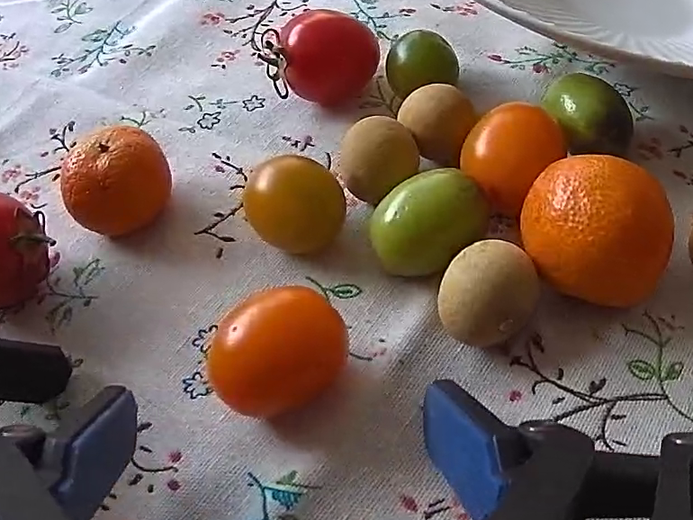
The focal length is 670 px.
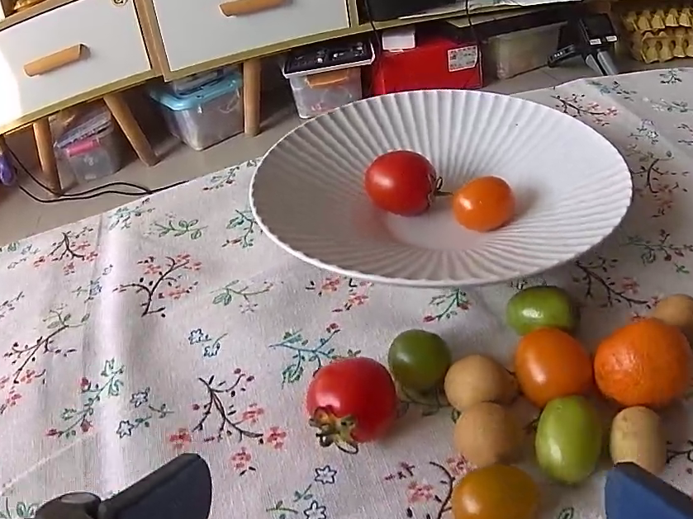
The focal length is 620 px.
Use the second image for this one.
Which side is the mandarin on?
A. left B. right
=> B
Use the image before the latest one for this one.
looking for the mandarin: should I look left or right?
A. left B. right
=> A
